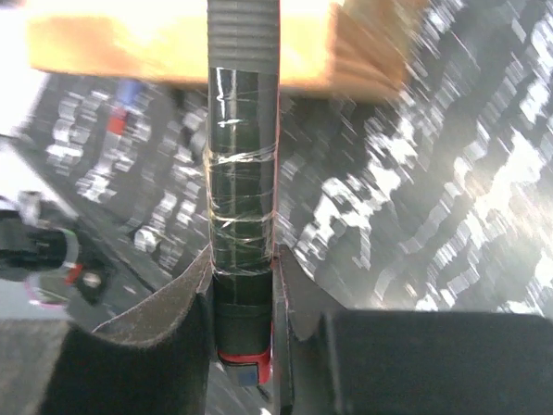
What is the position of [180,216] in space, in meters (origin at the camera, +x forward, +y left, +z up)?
(0.517, 0.125, -0.011)

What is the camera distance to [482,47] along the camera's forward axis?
0.373 m

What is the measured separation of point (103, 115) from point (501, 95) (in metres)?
0.528

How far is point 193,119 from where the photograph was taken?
523 millimetres

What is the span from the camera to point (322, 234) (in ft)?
1.396

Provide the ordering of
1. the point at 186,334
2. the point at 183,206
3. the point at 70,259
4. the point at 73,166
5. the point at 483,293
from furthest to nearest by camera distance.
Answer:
the point at 73,166 → the point at 70,259 → the point at 183,206 → the point at 483,293 → the point at 186,334

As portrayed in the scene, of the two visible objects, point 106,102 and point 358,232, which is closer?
point 358,232

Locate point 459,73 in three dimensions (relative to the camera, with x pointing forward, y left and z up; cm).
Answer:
(38.0, -17.3, 12.6)

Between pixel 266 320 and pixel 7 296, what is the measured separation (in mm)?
732

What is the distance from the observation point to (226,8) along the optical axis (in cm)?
8.6

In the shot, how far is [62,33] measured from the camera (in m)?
0.329

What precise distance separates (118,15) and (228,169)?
0.253 meters

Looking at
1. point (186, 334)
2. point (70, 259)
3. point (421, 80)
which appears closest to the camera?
point (186, 334)

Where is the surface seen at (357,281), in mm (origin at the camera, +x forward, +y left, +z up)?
(404, -80, -74)

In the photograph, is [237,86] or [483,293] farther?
[483,293]

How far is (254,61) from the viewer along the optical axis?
0.090 metres

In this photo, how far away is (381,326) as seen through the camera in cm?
3.4

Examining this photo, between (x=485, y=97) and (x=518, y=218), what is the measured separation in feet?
0.369

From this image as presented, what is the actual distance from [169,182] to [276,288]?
1.471ft

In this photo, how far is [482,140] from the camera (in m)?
0.366

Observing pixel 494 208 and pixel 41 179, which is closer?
pixel 494 208

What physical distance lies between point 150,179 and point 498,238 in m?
0.421

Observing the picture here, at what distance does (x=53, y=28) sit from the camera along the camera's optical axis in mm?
334
